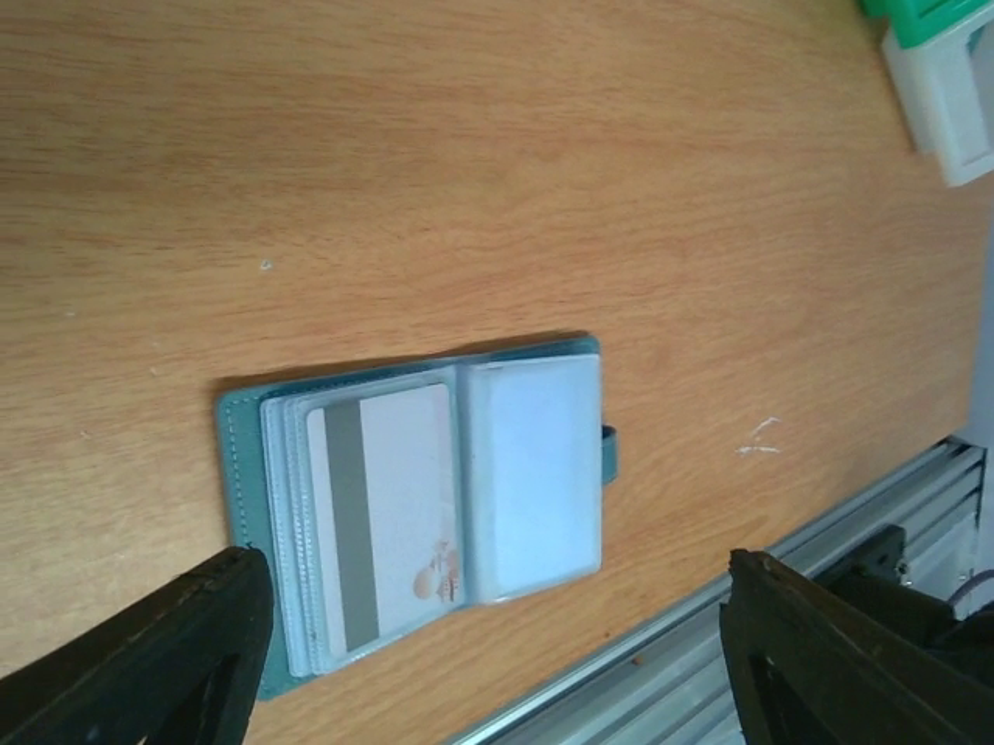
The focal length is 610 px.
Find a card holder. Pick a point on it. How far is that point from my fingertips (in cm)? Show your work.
Where the fingertips would meet: pixel (496, 583), depth ≈ 9.5 cm
Card holder: pixel (525, 443), depth ≈ 23.5 cm
Forward = object depth − fingertip depth = 23.5 − 9.5 = 14.0 cm
Right of the fingertips ≈ 1.2 cm
Down from the fingertips ≈ -0.5 cm
Distance = √(forward² + right² + down²) = √(14.0² + 1.2² + (-0.5)²) = 14.1 cm
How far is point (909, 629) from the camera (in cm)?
39.4
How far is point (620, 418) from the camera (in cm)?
28.9
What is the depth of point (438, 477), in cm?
21.8
